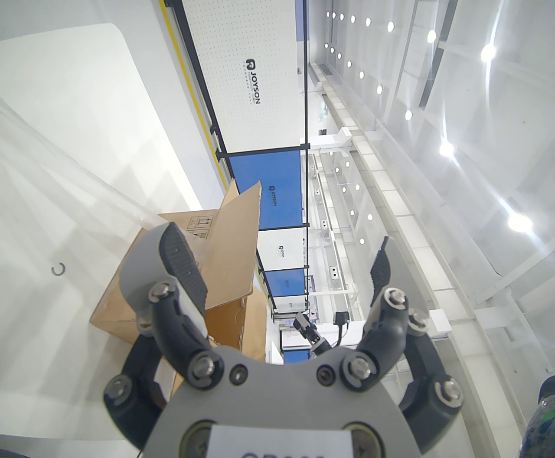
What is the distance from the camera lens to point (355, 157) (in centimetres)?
689.0

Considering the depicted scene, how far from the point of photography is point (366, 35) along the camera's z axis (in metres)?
5.783

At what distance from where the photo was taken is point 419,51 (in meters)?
4.118

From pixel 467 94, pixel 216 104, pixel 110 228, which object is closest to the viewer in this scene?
pixel 110 228

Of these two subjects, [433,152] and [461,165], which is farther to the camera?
[433,152]

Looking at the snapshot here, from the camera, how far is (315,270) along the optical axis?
6.580 metres

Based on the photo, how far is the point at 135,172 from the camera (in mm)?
416

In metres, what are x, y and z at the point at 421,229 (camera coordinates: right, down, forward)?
(3.235, 0.016, 4.781)

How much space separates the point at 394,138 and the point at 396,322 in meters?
6.668

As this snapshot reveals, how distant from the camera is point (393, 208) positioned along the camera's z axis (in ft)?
16.940

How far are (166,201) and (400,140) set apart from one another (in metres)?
6.303

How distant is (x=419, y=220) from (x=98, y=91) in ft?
18.836

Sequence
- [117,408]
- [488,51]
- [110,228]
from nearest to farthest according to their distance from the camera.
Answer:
[117,408], [110,228], [488,51]

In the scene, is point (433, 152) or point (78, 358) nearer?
point (78, 358)

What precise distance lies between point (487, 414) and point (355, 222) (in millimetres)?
5412

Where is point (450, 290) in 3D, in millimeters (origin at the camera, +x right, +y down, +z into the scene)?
(3369, 1251, 4029)

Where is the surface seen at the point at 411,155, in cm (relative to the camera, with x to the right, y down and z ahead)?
(315.8, -181.6, 501.3)

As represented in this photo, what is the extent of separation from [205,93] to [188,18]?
619mm

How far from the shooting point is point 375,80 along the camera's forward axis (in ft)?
19.483

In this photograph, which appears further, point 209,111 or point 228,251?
point 209,111

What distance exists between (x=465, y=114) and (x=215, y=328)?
509.7 cm

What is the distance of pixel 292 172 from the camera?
2.922m

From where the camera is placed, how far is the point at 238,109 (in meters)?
2.302
